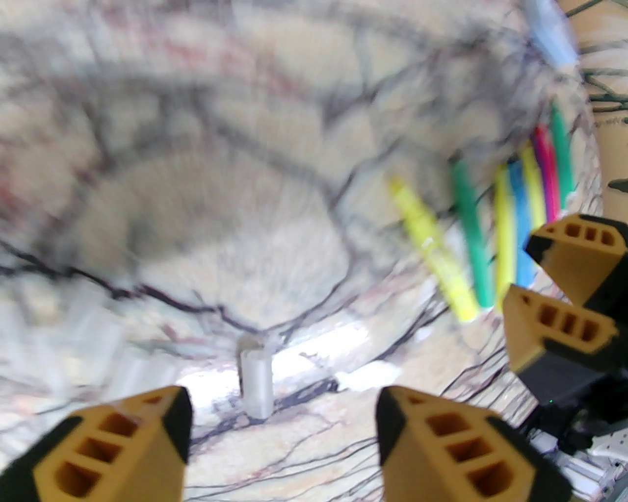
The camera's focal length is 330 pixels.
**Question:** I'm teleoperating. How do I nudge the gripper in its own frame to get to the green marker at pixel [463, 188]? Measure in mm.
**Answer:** 123 mm right, 28 mm up and 112 mm forward

